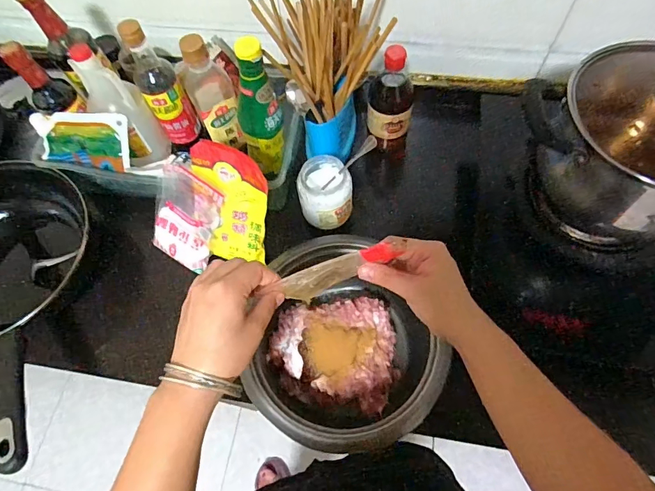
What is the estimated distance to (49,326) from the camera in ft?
1.980

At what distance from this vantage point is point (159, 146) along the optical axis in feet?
2.378

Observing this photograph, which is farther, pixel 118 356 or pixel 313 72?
pixel 118 356

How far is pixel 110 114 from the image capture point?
0.632m

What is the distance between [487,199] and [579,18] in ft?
0.985

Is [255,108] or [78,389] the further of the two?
[78,389]

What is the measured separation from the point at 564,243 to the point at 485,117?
0.236m

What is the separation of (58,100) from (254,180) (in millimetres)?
350

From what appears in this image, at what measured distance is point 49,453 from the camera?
4.369ft

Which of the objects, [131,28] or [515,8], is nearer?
[131,28]

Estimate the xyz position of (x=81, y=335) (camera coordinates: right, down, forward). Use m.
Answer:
(-0.387, 0.141, 0.647)

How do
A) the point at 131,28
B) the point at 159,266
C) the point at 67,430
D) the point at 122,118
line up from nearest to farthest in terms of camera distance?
the point at 131,28 < the point at 122,118 < the point at 159,266 < the point at 67,430

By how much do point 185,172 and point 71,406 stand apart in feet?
3.949

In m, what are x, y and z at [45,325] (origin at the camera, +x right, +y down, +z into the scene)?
(-0.409, 0.116, 0.597)

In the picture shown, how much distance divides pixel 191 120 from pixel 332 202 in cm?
30.5

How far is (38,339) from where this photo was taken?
0.585 m

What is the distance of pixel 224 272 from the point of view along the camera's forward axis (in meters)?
0.337

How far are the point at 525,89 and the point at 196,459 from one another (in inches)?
24.70

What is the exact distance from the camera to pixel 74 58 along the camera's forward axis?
22.57 inches

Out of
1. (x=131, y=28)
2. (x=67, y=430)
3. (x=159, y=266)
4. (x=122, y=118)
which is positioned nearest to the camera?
(x=131, y=28)

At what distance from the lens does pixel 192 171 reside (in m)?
0.610

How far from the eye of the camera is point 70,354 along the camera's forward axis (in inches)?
24.72

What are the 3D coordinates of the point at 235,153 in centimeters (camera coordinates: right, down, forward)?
(-12.6, -12.6, 56.5)
